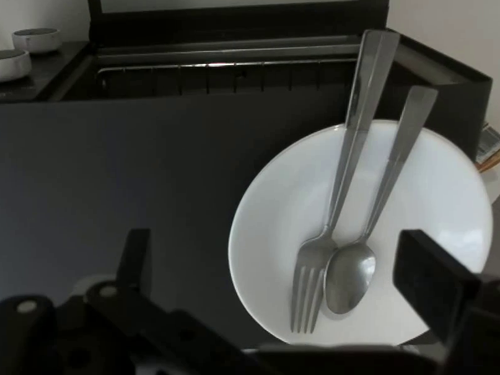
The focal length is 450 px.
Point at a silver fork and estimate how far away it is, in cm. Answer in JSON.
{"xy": [380, 41], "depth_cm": 24.8}
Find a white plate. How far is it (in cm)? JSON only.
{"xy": [437, 202], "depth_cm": 29.1}
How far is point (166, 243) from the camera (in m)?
0.32
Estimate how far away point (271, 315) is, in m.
0.32
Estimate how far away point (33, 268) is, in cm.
33.5
